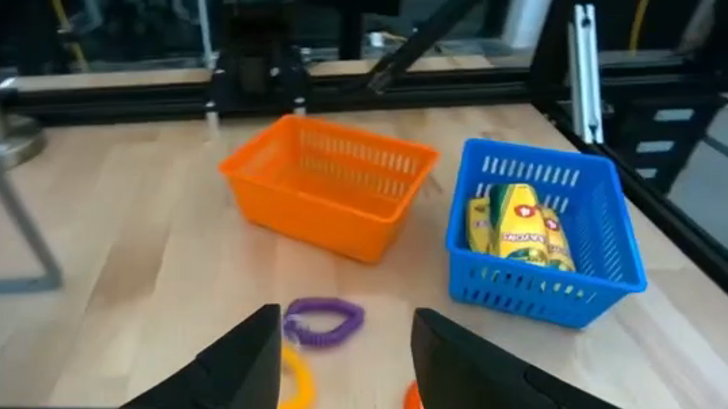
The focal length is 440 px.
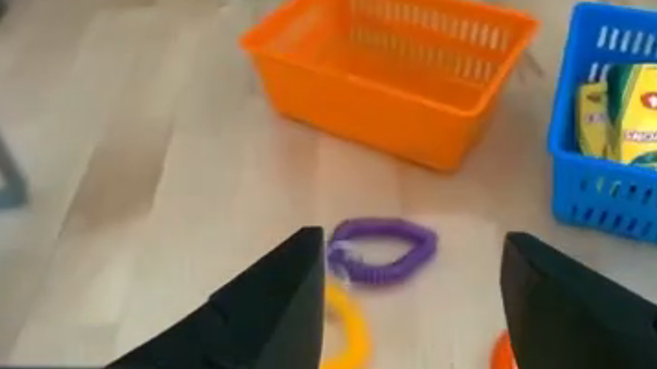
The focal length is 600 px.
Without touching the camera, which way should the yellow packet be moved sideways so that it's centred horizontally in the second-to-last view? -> Left
